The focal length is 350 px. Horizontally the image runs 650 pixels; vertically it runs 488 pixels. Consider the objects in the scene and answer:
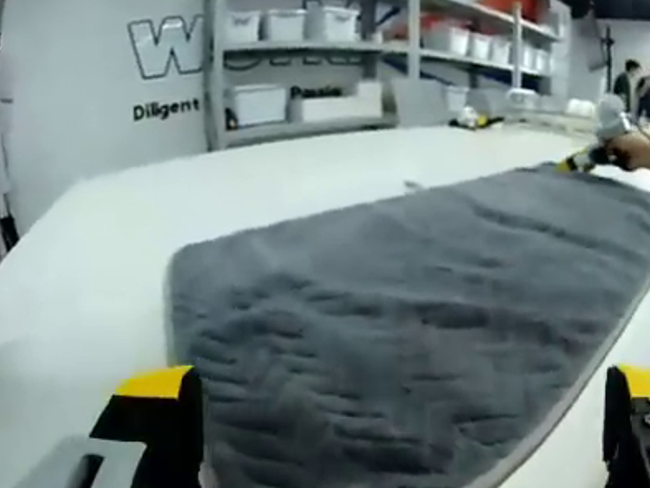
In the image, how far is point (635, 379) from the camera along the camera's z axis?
0.067 metres

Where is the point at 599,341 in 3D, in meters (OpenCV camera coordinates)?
(0.167, 0.067, 0.164)

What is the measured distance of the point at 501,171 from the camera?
59.0 cm

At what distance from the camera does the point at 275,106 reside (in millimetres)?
2361

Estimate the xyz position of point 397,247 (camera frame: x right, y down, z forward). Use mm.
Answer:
(67, 3, 321)

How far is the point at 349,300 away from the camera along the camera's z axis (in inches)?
9.68

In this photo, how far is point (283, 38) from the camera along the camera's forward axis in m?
2.096

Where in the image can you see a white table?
[62,270]

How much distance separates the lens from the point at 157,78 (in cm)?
219.7

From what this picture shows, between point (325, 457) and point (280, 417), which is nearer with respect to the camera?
point (325, 457)

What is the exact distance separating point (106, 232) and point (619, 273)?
606mm

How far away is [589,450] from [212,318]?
0.237 metres

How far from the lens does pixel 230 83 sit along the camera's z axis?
2.477 metres

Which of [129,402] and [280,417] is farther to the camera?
[280,417]

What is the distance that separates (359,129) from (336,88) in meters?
0.435

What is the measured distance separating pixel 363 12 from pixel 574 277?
10.801 feet

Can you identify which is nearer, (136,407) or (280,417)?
(136,407)

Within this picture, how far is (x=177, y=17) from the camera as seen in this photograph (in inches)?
81.82
